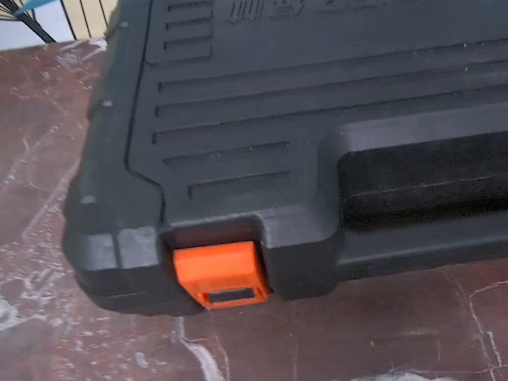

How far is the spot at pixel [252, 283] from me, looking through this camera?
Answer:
7.2 inches
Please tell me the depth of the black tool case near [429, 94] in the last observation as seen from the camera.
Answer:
7.4 inches
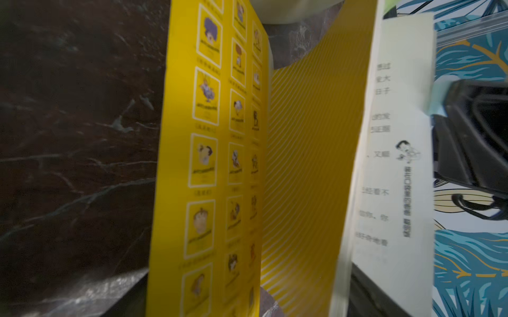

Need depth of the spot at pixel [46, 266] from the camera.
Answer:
3.5 inches
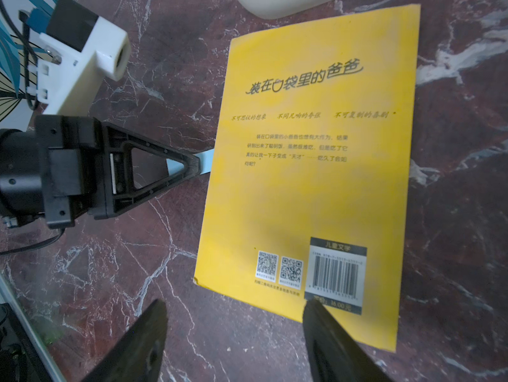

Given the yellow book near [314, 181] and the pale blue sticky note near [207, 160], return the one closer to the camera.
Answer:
The yellow book
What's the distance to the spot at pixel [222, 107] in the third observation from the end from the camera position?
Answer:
8.2 inches
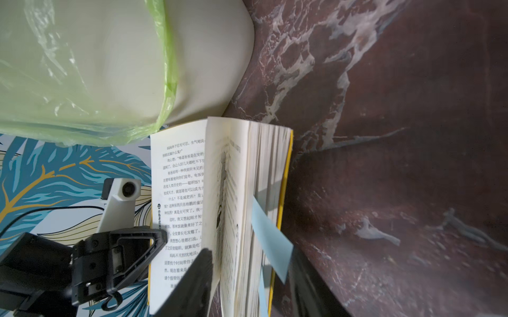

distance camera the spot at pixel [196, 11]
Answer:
6.8 inches
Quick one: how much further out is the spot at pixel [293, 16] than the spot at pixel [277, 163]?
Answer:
1.9 inches
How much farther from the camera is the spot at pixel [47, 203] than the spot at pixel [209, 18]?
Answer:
13.0 inches
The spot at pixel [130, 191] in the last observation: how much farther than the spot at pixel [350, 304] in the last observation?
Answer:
5.5 inches
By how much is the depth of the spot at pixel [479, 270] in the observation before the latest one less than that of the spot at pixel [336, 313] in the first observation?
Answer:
2.9 inches
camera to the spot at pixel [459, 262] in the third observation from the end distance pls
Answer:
21.1 inches
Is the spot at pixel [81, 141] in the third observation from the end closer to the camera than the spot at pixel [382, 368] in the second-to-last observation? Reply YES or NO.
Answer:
YES
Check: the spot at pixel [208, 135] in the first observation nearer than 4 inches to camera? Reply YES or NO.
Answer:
NO
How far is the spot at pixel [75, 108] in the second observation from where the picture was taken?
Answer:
3.7 inches
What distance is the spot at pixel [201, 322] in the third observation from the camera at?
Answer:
7.6 inches
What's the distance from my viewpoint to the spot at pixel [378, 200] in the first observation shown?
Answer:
8.2 inches
